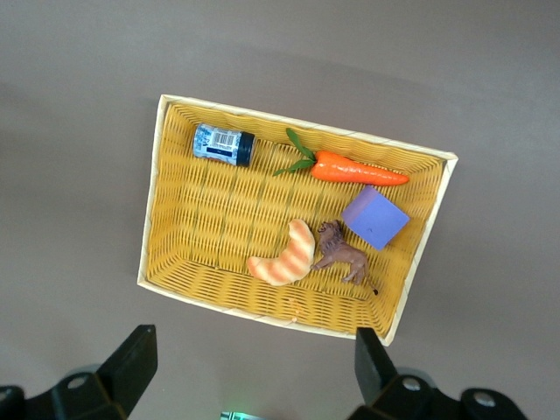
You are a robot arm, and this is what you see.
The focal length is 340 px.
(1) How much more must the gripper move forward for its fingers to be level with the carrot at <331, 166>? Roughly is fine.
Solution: ~311 mm
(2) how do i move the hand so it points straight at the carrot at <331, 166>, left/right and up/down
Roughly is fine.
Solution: right 81 mm; up 85 mm
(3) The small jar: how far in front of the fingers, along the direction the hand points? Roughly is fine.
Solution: ~300 mm
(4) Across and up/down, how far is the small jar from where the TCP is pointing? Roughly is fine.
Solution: left 57 mm; up 112 mm
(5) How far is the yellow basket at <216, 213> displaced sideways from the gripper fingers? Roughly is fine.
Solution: left 88 mm
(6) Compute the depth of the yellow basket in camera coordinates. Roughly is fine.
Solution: ~528 mm
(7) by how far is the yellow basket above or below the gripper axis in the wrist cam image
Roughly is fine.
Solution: up 13 mm
